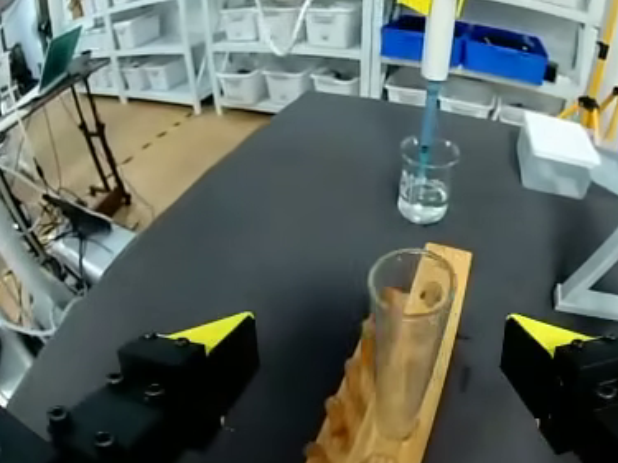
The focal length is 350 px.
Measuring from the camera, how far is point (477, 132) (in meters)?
0.530

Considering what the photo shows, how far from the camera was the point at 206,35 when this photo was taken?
2.090 m

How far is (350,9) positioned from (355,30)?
0.461 ft

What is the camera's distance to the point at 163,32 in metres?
2.768

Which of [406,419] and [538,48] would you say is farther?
[538,48]

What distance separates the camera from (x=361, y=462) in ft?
0.474

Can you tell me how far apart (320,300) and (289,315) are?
1.30 inches

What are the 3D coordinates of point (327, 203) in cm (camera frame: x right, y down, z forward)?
(2.2, -3.4, 42.4)

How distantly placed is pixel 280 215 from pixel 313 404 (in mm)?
229

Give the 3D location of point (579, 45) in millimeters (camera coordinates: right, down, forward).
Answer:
(1519, -1075, 1340)

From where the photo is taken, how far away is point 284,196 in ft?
1.448

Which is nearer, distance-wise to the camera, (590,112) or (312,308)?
(312,308)

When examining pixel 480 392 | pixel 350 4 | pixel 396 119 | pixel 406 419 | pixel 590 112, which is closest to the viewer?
pixel 406 419

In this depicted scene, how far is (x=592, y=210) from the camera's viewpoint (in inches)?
14.04

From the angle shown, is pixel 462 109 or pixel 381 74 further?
pixel 381 74

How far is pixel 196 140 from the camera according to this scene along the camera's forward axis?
220.5cm

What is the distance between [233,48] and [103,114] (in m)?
1.733

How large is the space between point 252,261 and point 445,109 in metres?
1.645

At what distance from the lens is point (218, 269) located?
362mm

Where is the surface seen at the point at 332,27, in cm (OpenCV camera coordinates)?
(8.1, -108.7, 163.8)

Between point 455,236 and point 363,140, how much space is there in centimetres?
23.8

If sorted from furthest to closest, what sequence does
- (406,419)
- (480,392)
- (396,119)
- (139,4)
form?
(139,4) → (396,119) → (480,392) → (406,419)

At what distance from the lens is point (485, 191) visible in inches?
16.20
